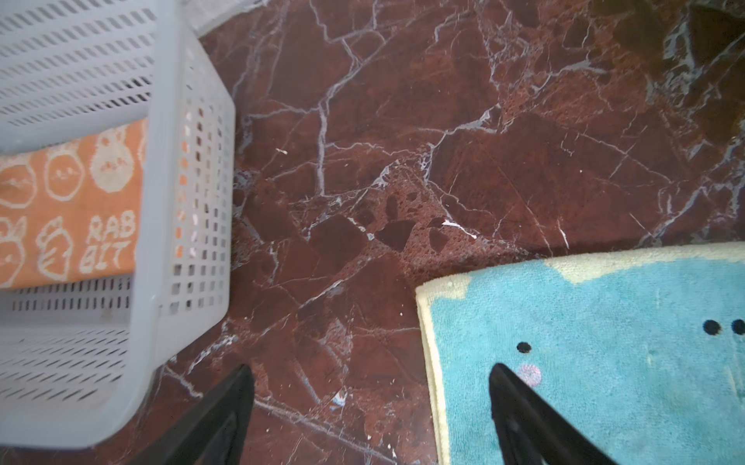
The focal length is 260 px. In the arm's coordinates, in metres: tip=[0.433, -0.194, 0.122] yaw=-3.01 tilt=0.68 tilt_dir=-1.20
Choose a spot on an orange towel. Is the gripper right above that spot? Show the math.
Orange towel: pixel (71, 188)
Going straight down, the gripper lands at: (396, 329)
Gap right in the picture ≈ -0.306 m
Gap up in the picture ≈ 0.120 m
Picture right, in the arm's axes = (cos(yaw), sin(yaw)) = (cos(-3.01), sin(-3.01)) = (-0.991, -0.131)
Picture up, in the arm's axes = (-sin(yaw), cos(yaw)) = (0.131, -0.991)
Move = gap right · picture right + gap up · picture up = -0.306 · (-0.991, -0.131) + 0.120 · (0.131, -0.991) = (0.319, -0.079) m
Goal = tip + move = (0.433, -0.194) + (0.319, -0.079) = (0.752, -0.273) m
Length of the move = √(0.319² + (-0.079)²) = 0.329 m
Lined up (within 0.02 m)? 0.329 ≥ 0.02, so no
